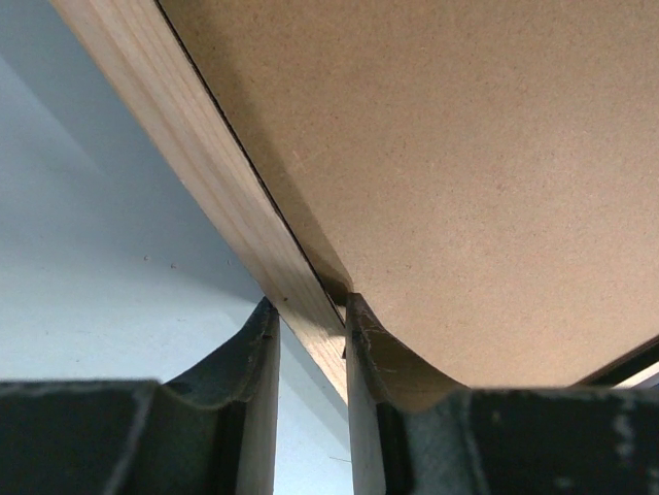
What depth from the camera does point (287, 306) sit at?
0.138 metres

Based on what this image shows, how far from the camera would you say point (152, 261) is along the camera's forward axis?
5.11 inches

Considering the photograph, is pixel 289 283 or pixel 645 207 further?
pixel 645 207

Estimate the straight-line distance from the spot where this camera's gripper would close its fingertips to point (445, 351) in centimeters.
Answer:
7.9

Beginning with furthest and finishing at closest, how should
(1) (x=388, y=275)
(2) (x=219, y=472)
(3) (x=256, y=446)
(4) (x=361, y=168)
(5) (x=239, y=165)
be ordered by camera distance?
(1) (x=388, y=275) → (4) (x=361, y=168) → (5) (x=239, y=165) → (3) (x=256, y=446) → (2) (x=219, y=472)

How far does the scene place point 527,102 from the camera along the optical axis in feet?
0.447

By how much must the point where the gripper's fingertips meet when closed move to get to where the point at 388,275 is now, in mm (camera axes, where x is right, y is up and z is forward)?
(26, 9, 10)

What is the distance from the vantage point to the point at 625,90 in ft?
0.482

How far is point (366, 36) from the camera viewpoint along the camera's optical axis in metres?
0.111

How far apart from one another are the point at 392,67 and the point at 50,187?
3.62 inches

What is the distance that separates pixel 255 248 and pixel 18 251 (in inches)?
2.44

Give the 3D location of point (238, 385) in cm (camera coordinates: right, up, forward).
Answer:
(-1.6, -2.3, 7.5)

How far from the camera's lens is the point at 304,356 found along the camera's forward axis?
7.13 inches

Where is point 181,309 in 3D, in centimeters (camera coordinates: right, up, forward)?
(-4.8, -2.0, 14.4)

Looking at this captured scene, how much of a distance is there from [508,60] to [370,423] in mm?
105

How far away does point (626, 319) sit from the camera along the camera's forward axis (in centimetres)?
23.7

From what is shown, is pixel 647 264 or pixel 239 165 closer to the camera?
pixel 239 165

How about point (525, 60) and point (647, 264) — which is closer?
point (525, 60)

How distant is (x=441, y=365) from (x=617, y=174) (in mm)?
106

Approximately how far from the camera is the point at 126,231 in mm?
121

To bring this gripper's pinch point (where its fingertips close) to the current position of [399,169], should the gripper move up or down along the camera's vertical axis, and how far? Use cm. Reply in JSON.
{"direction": "up", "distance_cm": 4.3}

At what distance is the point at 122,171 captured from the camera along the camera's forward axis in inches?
4.39

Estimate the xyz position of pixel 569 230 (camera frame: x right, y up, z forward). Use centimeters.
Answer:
(9.6, 0.7, 17.8)

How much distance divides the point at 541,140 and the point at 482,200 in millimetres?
26

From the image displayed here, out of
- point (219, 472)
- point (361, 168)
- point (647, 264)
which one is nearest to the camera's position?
point (219, 472)

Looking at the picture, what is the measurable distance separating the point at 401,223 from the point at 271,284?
1.88 inches

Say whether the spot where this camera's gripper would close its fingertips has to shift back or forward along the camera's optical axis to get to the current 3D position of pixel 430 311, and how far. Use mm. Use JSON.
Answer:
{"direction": "forward", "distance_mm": 30}
